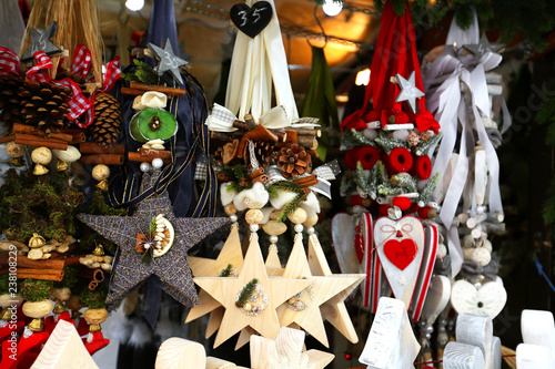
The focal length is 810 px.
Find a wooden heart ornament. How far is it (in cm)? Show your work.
Pixel: (400, 253)
Edge pixels: (396, 221), (407, 307)
Span in pixels = √((407 − 396)² + (307 − 221)²) = 87 px
True span ≈ 11.9 cm
Distance from the camera = focal length × true span / span in pixels = 810 × 11.9 / 87 = 110.8 cm
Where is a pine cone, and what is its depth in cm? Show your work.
Pixel: (106, 120)
Edge pixels: (106, 146), (107, 93)
Span in pixels = √((107 − 106)² + (146 − 93)²) = 53 px
True span ≈ 6.5 cm
Distance from the camera = focal length × true span / span in pixels = 810 × 6.5 / 53 = 99.3 cm
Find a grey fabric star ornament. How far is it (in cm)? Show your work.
Pixel: (155, 265)
Edge pixels: (79, 214), (199, 301)
Span in pixels = √((199 − 79)² + (301 − 214)²) = 148 px
True span ≈ 17.5 cm
Distance from the camera = focal length × true span / span in pixels = 810 × 17.5 / 148 = 95.8 cm
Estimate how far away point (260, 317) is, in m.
0.99
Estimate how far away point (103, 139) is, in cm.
97.6
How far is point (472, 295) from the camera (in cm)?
115.7
